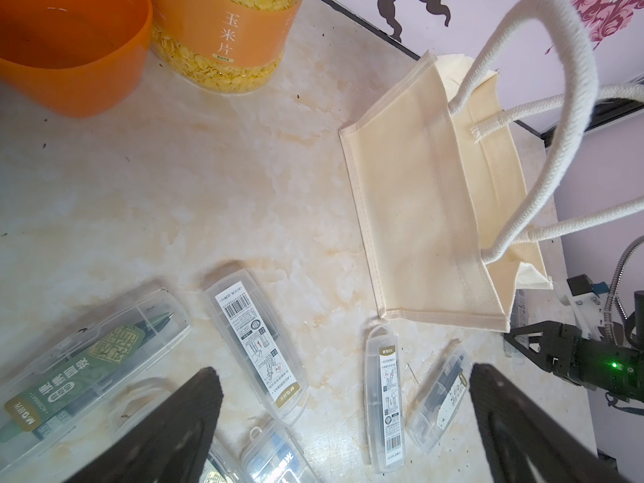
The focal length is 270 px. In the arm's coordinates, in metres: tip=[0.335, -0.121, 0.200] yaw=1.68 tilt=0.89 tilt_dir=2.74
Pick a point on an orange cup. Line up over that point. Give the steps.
Orange cup: pixel (67, 51)
Going straight down, the gripper lands at: (241, 343)
Error right in the image ≈ -0.158 m
Error up in the image ≈ 0.219 m
Image right, in the arm's axes = (cos(yaw), sin(yaw)) = (cos(1.68), sin(1.68)) = (-0.109, 0.994)
Image up, in the arm's axes = (-sin(yaw), cos(yaw)) = (-0.994, -0.109)
Move = error right * image right + error up * image up = -0.158 * (-0.109, 0.994) + 0.219 * (-0.994, -0.109) = (-0.200, -0.181) m
Target = tip + move = (0.335, -0.121) + (-0.200, -0.181) = (0.135, -0.302) m
Length of the move = sqrt((-0.200)^2 + (-0.181)^2) = 0.270 m
Lined up to begin with (within 0.02 m)? 0.270 >= 0.02, so no
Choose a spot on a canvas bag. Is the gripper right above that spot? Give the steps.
Canvas bag: pixel (445, 205)
Going straight down, the gripper lands at: (241, 343)
Error right in the image ≈ 0.141 m
Error up in the image ≈ 0.109 m
Image right, in the arm's axes = (cos(yaw), sin(yaw)) = (cos(1.68), sin(1.68)) = (-0.109, 0.994)
Image up, in the arm's axes = (-sin(yaw), cos(yaw)) = (-0.994, -0.109)
Move = error right * image right + error up * image up = 0.141 * (-0.109, 0.994) + 0.109 * (-0.994, -0.109) = (-0.124, 0.128) m
Target = tip + move = (0.335, -0.121) + (-0.124, 0.128) = (0.211, 0.007) m
Length of the move = sqrt((-0.124)^2 + 0.128^2) = 0.178 m
Lined up (within 0.02 m)? 0.178 >= 0.02, so no
